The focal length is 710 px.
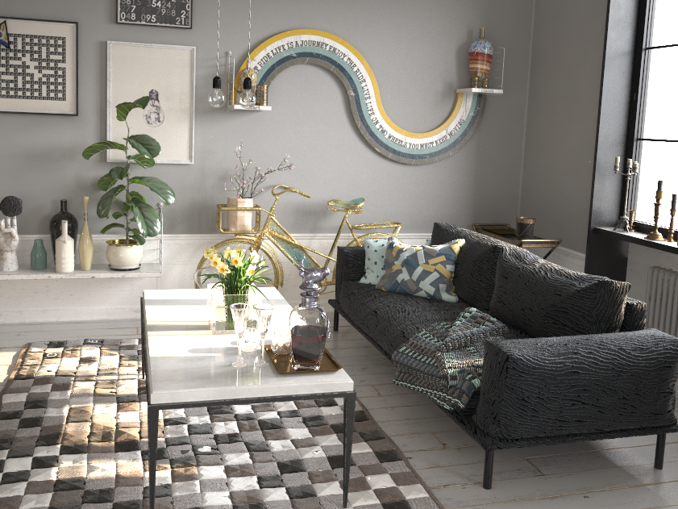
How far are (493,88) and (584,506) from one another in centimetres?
349

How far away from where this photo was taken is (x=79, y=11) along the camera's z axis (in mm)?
4555

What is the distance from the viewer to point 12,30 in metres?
4.45

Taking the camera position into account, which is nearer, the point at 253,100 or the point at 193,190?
the point at 253,100

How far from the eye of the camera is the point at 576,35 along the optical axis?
4.94 m

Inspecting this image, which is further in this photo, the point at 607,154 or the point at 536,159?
the point at 536,159

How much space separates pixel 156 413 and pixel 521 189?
13.2 ft

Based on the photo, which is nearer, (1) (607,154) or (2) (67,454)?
(2) (67,454)

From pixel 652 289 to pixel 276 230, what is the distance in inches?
98.4

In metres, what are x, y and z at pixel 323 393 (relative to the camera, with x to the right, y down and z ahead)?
(-0.05, 0.49, 2.58)

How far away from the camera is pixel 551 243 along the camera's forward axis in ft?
16.4

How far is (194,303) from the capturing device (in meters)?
3.54

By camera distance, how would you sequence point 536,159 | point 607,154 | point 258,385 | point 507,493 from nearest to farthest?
point 258,385, point 507,493, point 607,154, point 536,159

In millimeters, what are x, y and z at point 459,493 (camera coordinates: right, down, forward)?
(473, 937, 2883)

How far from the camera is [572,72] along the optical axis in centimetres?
500

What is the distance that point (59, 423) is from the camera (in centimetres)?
327

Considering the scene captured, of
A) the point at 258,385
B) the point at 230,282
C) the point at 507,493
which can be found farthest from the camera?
the point at 230,282

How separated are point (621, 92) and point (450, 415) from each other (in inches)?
108

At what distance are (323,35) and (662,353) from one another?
10.4 feet

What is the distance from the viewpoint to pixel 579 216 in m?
4.99

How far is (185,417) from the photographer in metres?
3.41

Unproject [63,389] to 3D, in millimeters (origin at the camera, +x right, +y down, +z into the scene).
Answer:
(-1402, 682, 3664)

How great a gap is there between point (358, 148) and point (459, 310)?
1.74 metres
